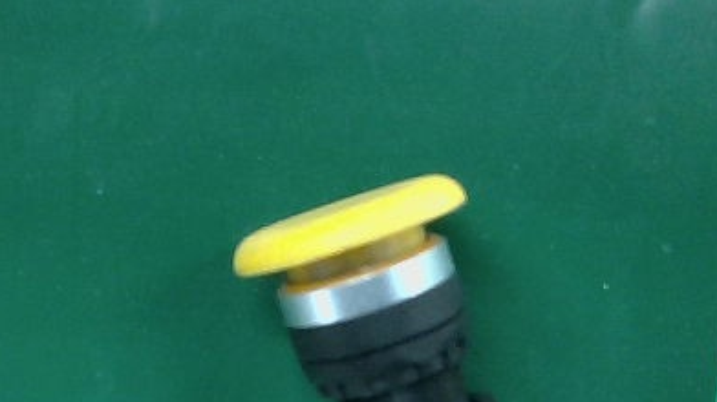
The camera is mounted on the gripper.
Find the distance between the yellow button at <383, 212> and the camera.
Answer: around 13.7 cm
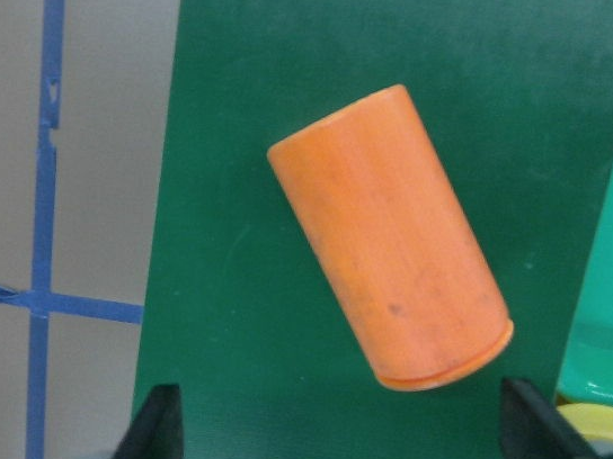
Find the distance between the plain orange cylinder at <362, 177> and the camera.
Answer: around 14.9 cm
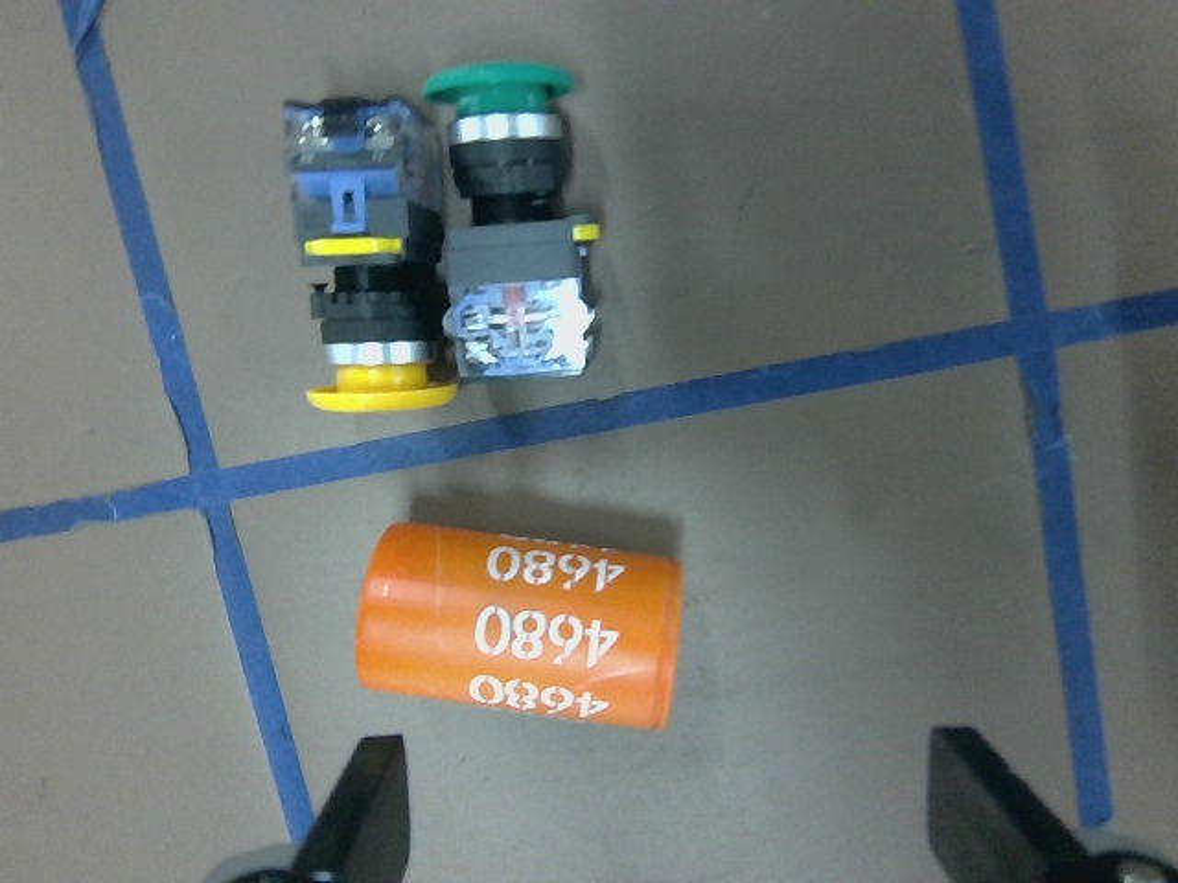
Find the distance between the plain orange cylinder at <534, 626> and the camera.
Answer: around 21.1 cm
